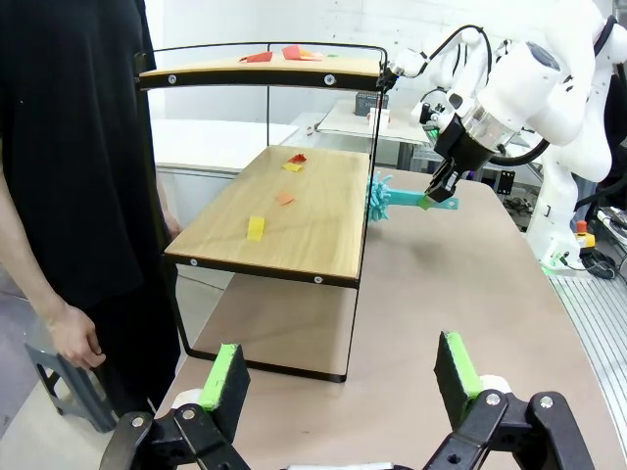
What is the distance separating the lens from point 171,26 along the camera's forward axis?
1.59 metres

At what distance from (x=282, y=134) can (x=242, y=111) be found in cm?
153.3

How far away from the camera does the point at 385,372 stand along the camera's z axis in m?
0.42

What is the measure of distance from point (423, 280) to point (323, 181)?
24.4 cm

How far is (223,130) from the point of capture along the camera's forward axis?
1.40 metres

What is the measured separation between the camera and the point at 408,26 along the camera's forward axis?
283.3cm

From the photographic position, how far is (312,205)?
0.45 meters

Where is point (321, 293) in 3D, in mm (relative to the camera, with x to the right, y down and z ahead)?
(10, 82, 552)

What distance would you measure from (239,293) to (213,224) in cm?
17.6

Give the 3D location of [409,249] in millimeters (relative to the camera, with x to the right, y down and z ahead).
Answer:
(184, 17, 678)

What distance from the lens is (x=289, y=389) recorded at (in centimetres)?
39.5

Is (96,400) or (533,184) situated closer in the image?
(96,400)

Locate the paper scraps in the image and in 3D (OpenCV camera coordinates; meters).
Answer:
(256, 228), at (-0.065, -0.013, 0.383)

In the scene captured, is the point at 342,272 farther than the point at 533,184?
No

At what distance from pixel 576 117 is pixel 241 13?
110.65 inches

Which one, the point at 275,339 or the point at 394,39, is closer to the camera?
the point at 275,339

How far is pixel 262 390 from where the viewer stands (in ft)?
1.28

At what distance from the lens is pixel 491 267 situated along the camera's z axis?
635mm
